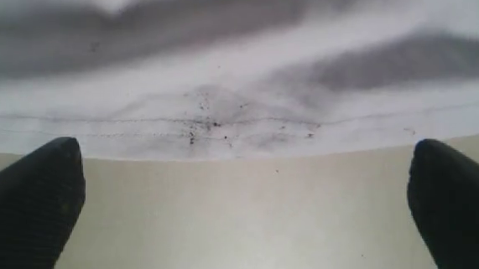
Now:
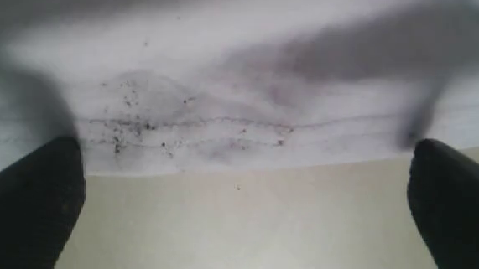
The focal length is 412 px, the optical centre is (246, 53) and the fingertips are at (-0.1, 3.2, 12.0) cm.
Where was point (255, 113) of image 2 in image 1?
[291, 114]
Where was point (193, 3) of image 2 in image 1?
[251, 38]
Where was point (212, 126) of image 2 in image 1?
[260, 124]
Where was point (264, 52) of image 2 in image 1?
[300, 70]
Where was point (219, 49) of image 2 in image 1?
[267, 68]
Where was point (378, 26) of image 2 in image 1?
[383, 49]
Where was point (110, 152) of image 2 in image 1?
[186, 143]
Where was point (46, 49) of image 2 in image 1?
[150, 71]
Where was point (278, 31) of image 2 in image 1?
[310, 55]
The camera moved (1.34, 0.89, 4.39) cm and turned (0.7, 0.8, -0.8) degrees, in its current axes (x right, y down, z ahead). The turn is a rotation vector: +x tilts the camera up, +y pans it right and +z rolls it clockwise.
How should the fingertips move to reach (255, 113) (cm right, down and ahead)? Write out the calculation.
Same point in image 1: (291, 114)
Lens distortion: small
Without the rotation = (291, 114) rotated by (-0.7, -0.8, 0.8) degrees = (284, 120)
Disparity in x = 284 − 255 = 29 px
Pixels from centre = 284 − 246 = 38 px
Depth = (focal length × move right − pixels from centre × move ahead) / disparity = (412 × 1.34 − 38 × 4.39) / 29 = (552.08 − 166.82) / 29 = 385.26 / 29 = 13.3 cm
Right of the camera = (x − centre x) × depth / focal length = (255 − 246) × 13.3 / 412 = 0.3 cm
Down from the camera = (y − centre y) × depth / focal length = (113 − 53) × 13.3 / 412 = 1.9 cm
Offset = (right, down, depth) − fingertips = (0.3, 1.9, 13.3) − (-0.1, 3.2, 12.0) = (0.4, -1.3, 1.3) cm
Would the fingertips close on that exact spot? no
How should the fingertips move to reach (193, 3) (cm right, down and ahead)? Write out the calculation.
Same point in image 1: (251, 38)
Lens distortion: small
Without the rotation = (251, 38) rotated by (-0.7, -0.8, 0.8) degrees = (245, 43)
Disparity in x = 245 − 193 = 52 px
Pixels from centre = 245 − 246 = -1 px
Depth = (focal length × move right − pixels from centre × move ahead) / disparity = (412 × 1.34 − (-1) × 4.39) / 52 = (552.08 − (-4.39)) / 52 = 556.47 / 52 = 10.7 cm
Right of the camera = (x − centre x) × depth / focal length = (193 − 246) × 10.7 / 412 = -1.4 cm
Down from the camera = (y − centre y) × depth / focal length = (3 − 53) × 10.7 / 412 = -1.3 cm
Offset = (right, down, depth) − fingertips = (-1.4, -1.3, 10.7) − (-0.1, 3.2, 12.0) = (-1.3, -4.5, -1.3) cm
Would the fingertips close on that exact spot? no
